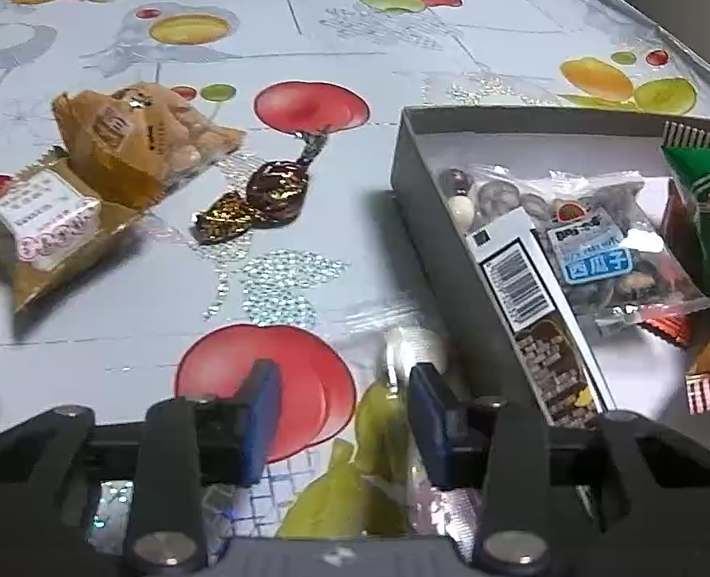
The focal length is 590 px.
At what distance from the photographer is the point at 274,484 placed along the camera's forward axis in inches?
6.38

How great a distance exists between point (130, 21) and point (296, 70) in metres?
0.138

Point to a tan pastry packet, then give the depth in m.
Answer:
[47,235], 0.183 m

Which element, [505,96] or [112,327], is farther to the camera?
[505,96]

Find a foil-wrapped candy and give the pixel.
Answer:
[258, 199]

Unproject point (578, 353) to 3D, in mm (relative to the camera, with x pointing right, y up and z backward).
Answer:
(66, -20, -165)

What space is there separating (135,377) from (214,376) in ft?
0.085

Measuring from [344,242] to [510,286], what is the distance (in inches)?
2.89

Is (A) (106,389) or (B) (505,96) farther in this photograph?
(B) (505,96)

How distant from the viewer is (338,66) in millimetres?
335

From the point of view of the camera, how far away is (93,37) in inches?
13.36

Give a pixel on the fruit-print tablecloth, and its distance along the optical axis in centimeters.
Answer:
[246, 19], 37.4 centimeters

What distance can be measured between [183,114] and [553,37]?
309 mm

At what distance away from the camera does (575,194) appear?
24.9 centimetres

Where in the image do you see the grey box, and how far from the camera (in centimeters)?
[410,171], 22.2 centimeters

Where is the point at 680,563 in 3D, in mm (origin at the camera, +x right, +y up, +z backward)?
(34, -30, -51)

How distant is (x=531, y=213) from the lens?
23.7cm

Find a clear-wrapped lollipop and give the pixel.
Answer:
(400, 402)

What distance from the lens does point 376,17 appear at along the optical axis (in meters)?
0.396

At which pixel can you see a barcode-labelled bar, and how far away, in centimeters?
[534, 306], 17.8 centimeters

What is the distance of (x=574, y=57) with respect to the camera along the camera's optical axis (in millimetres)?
391

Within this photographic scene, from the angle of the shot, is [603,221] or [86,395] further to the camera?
[603,221]

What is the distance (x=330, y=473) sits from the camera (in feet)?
0.547
